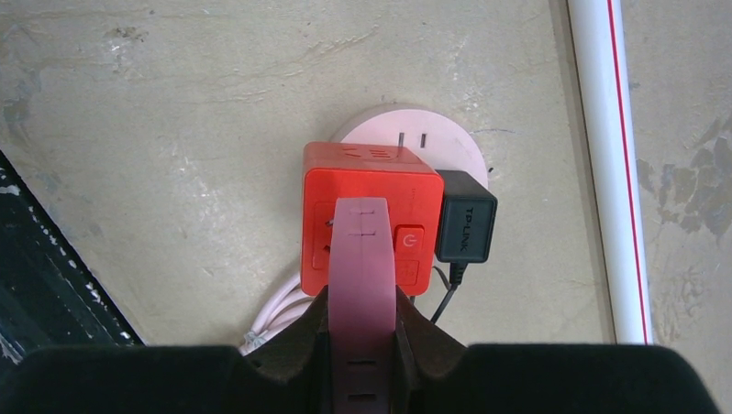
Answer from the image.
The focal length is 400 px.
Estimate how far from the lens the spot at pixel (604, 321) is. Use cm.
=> 32.7
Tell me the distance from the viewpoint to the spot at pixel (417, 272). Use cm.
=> 17.9
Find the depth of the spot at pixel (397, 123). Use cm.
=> 21.7
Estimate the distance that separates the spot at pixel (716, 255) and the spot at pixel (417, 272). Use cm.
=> 30.2
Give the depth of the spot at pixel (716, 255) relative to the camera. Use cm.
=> 32.3
